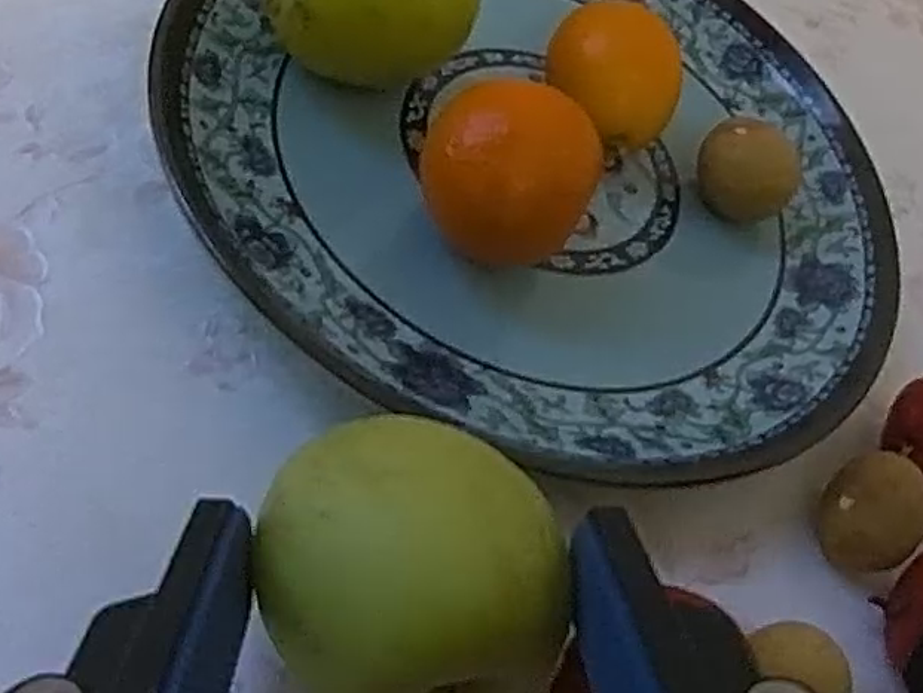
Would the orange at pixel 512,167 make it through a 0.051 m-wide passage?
yes
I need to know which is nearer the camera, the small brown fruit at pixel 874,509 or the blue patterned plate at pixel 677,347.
Should be the small brown fruit.
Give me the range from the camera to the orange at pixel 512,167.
0.160 m from the camera.
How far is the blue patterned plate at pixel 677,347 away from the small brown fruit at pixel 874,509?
About 0.052 m, straight-line.
